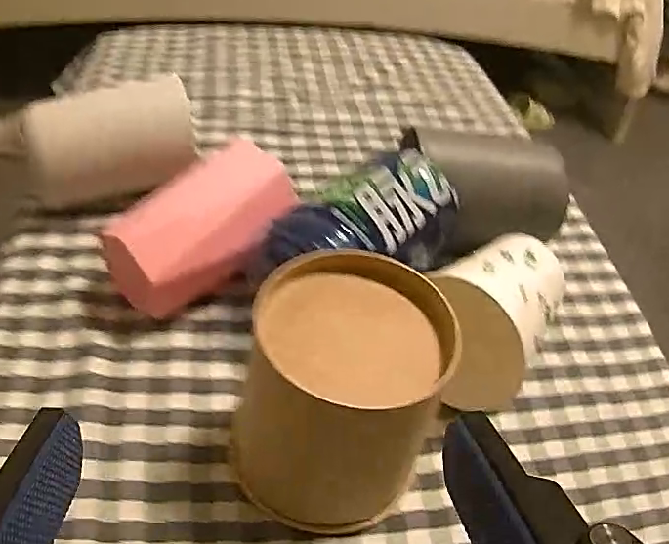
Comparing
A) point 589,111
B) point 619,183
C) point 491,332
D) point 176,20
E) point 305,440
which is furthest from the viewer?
point 589,111

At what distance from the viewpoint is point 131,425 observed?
10.15 inches

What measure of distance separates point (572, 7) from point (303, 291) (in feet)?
4.74

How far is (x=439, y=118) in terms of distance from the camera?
503 mm

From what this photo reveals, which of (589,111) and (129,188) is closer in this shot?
(129,188)

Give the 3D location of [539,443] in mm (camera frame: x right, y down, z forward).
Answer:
(105, 86, 283)

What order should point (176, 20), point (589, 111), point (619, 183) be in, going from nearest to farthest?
point (176, 20) → point (619, 183) → point (589, 111)

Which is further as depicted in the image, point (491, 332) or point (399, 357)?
point (491, 332)

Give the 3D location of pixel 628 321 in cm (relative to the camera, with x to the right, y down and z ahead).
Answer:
(19.1, 3.2, 35.5)

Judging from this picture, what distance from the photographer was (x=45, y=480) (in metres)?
0.09

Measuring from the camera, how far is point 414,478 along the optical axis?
0.26 meters

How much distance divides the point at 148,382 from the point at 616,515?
0.24 meters

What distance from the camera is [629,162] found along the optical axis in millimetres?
1572

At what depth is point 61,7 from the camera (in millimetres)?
1175

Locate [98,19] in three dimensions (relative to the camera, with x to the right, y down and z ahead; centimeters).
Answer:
(-52.9, -58.4, 121.5)

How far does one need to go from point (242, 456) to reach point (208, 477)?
2.4 centimetres

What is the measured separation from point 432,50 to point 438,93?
104mm

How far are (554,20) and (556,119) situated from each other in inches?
14.83

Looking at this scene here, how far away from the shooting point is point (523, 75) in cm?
172.1

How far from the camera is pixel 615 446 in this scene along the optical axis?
28.6 centimetres

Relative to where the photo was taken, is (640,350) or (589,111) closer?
(640,350)

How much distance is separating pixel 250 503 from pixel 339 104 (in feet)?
1.15

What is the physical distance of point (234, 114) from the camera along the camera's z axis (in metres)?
0.46
